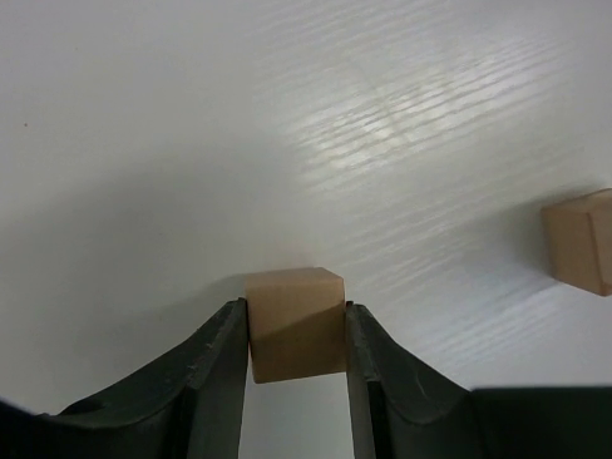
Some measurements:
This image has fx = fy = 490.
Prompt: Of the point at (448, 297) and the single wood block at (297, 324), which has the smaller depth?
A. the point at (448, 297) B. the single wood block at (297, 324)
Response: B.

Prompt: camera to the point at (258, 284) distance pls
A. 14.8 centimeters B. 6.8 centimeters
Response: A.

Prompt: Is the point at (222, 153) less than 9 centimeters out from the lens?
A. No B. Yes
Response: A.

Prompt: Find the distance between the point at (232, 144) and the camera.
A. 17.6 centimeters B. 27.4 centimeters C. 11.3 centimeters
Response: A.

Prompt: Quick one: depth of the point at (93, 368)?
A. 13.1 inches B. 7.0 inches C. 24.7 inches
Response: B.

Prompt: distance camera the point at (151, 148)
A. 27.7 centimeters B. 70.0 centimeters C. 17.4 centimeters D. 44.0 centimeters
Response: C.

